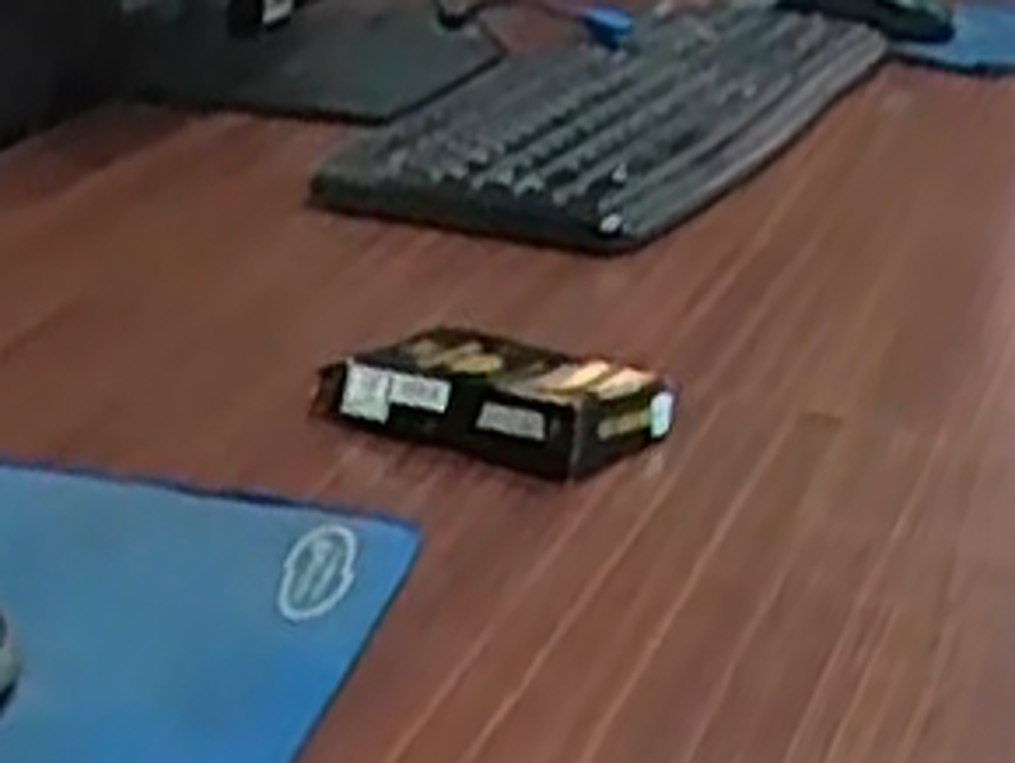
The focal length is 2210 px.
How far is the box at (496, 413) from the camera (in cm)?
72.5
